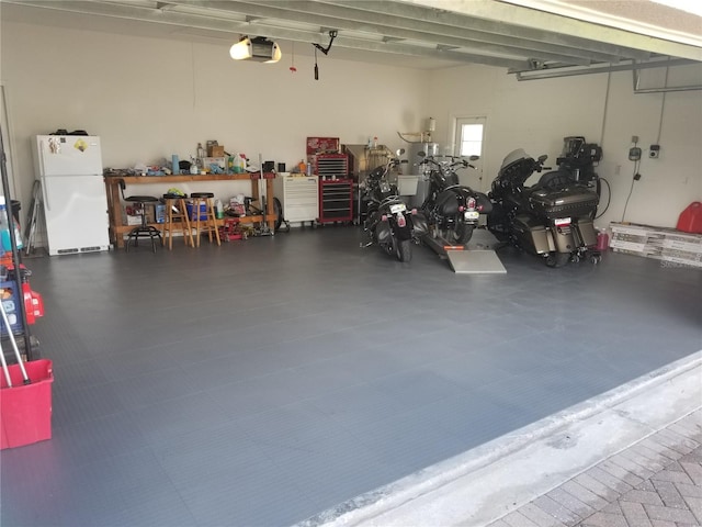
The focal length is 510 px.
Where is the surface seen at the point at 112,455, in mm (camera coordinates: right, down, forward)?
(-1120, 898, 2373)

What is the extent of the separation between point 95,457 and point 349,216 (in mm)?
7341

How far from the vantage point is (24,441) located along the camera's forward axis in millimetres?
2416

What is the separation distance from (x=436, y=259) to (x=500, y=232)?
1.26 m

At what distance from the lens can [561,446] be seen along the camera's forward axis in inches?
101

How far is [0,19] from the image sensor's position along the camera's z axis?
20.4 ft

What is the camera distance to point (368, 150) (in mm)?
9438

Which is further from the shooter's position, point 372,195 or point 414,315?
point 372,195

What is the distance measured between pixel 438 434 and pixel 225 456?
3.47ft

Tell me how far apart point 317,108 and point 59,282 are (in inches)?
215

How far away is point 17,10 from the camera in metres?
5.88

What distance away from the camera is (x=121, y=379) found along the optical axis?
313 cm

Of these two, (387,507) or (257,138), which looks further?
(257,138)

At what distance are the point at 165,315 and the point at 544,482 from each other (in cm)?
321

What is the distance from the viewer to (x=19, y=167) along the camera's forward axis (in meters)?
6.75

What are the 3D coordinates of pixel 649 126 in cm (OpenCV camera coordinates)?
(418, -191, 707)

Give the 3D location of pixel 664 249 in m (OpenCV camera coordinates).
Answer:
(4.22, -0.18, 6.82)

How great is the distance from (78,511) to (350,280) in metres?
3.77

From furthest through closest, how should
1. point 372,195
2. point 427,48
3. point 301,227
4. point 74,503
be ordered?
point 301,227 → point 372,195 → point 427,48 → point 74,503

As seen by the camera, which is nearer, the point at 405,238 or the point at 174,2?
the point at 174,2

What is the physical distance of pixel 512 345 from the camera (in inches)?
149

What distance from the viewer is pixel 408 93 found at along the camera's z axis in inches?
401

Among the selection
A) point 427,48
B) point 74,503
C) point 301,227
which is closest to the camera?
point 74,503
